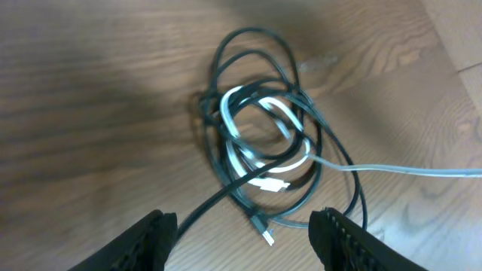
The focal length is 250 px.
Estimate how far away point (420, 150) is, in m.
0.395
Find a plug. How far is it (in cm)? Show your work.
Pixel: (260, 222)
Opposite edges: (253, 215), (274, 240)
Size in the image = sqrt((274 - 253)^2 + (240 - 215)^2) = 33 px
Real size ≈ 3.0 cm
Distance from the camera = focal length * real size / size in the image = 250 * 3.0 / 33 = 22.7 cm
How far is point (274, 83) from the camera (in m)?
0.270
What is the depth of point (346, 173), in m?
0.289
